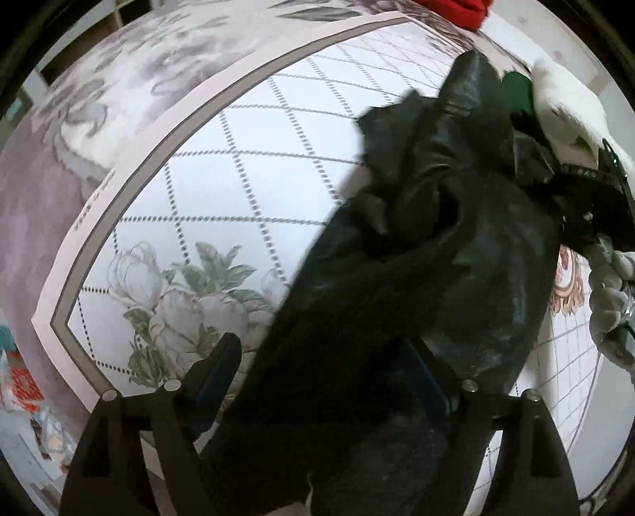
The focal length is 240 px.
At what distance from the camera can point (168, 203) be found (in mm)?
150

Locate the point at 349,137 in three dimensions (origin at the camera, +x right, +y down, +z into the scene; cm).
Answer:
(2.4, -10.8, 17.8)

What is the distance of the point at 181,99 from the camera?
167mm

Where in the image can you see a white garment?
(563, 99)

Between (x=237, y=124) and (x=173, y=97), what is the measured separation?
98 mm

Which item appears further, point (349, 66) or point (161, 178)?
point (349, 66)

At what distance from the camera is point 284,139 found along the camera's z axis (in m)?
0.169

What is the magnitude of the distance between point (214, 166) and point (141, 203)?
0.212 ft

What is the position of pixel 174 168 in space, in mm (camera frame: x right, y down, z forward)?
(-111, -78, 153)

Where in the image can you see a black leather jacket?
(417, 286)

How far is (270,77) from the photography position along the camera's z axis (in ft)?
0.597

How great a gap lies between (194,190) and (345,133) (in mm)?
126

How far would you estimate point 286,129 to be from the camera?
0.171 meters

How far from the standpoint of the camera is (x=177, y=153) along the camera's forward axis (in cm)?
15.5

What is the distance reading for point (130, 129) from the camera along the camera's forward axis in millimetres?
155

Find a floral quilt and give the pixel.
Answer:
(99, 99)

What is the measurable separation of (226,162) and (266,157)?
0.098 feet

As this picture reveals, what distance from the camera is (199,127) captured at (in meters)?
0.161

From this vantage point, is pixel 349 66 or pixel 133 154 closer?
pixel 133 154
